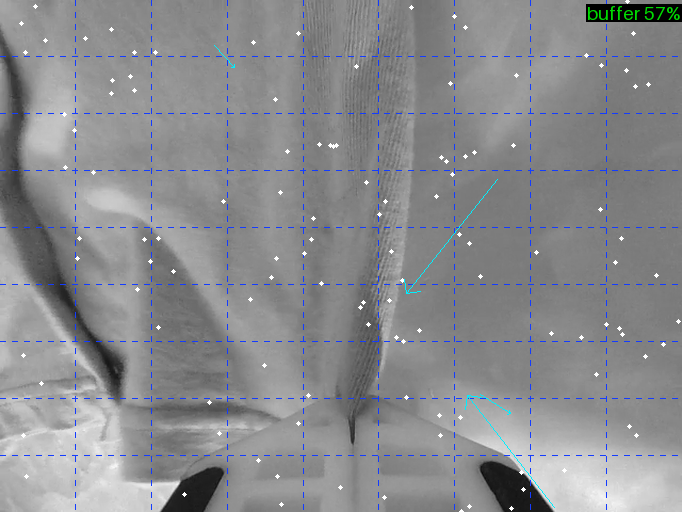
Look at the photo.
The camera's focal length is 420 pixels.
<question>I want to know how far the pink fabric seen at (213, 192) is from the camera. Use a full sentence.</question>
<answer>The estimated depth of the pink fabric seen at (213, 192) from the camera is 11.7 cm.</answer>
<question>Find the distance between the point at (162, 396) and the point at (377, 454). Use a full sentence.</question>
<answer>In the real scene, the point at (162, 396) and the point at (377, 454) are separated by 9.2 cm, point to point.</answer>
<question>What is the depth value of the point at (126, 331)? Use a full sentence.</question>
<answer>The point at (126, 331) has a depth from the camera of 14.9 cm.</answer>
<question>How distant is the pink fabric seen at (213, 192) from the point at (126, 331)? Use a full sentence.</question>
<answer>The real-world distance between the point at (126, 331) and the pink fabric seen at (213, 192) is approximately 6.9 cm.</answer>
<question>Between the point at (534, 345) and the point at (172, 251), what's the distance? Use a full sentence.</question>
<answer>The Euclidean distance from the point at (534, 345) to the point at (172, 251) measures 10.3 cm.</answer>
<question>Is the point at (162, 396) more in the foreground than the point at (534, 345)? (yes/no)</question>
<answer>No</answer>
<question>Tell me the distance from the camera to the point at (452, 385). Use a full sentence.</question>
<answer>The photo places the point at (452, 385) at a depth of 10.6 cm.</answer>
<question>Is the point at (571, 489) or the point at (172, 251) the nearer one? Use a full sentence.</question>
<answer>Comparing the point at (571, 489) with the point at (172, 251), the nearer to the camera is the point at (571, 489).</answer>
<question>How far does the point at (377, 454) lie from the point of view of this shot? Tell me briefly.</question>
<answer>The point at (377, 454) sits 6.8 cm from the camera.</answer>
